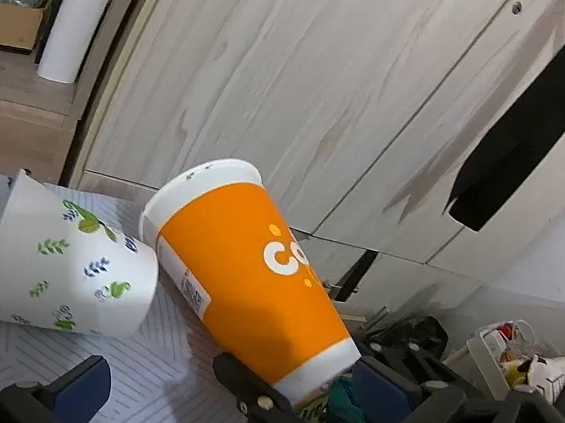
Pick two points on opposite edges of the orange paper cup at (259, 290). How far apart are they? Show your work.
Real size ~ 13.2 cm
Opposite edges: (179, 175), (324, 382)
Size in the image = sqrt((324 - 179)**2 + (382 - 175)**2) = 253 px
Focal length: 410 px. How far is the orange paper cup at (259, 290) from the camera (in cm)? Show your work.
Distance = focal length * real size / size in the image = 410 * 13.2 / 253 = 21.4 cm
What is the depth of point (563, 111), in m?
0.39
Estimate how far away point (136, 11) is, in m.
0.37
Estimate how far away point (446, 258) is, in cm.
87.3
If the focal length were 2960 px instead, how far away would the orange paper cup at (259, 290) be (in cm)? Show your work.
Distance = focal length * real size / size in the image = 2960 * 13.2 / 253 = 154.4 cm
